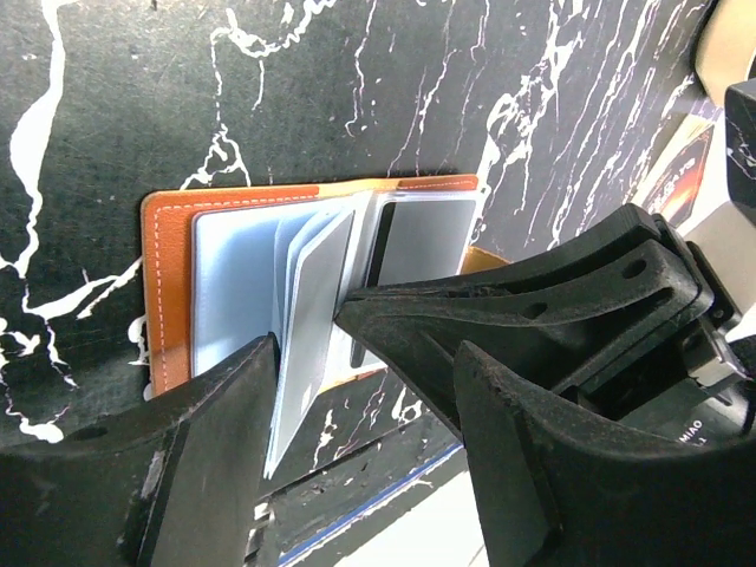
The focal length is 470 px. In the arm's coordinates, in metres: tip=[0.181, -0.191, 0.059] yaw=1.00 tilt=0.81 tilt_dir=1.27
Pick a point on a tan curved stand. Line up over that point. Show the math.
Tan curved stand: pixel (725, 53)
Going straight down, the gripper lands at: (313, 308)
Error right in the image: about 0.425 m
Error up in the image: about 0.022 m
Image right, in the arm's axes = (cos(yaw), sin(yaw)) = (cos(1.00), sin(1.00)) = (0.540, 0.841)
Image up, in the arm's axes = (-sin(yaw), cos(yaw)) = (-0.841, 0.540)
Move = error right * image right + error up * image up = 0.425 * (0.540, 0.841) + 0.022 * (-0.841, 0.540) = (0.211, 0.369) m
Target = tip + move = (0.181, -0.191) + (0.211, 0.369) = (0.392, 0.178) m
Distance to move = sqrt(0.211^2 + 0.369^2) = 0.425 m
Lined up already (within 0.02 m)? 0.425 >= 0.02, so no
